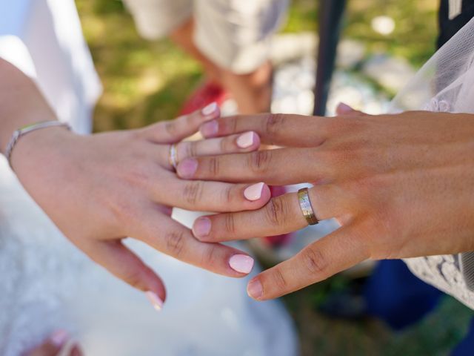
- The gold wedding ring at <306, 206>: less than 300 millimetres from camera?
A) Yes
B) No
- B) No
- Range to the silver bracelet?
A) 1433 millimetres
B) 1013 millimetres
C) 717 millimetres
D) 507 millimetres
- D) 507 millimetres
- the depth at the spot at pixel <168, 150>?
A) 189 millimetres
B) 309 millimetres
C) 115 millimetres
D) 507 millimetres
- D) 507 millimetres
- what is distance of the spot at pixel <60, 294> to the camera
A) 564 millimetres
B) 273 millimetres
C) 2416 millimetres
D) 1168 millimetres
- A) 564 millimetres
